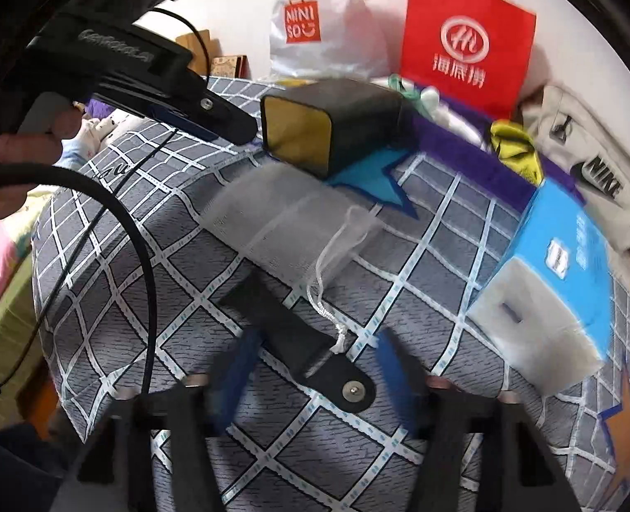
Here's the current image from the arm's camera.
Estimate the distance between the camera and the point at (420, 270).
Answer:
14.6 cm
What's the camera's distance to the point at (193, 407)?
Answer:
6.0 cm
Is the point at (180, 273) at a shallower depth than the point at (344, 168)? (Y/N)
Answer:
Y
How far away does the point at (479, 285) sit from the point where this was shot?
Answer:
14.3 cm
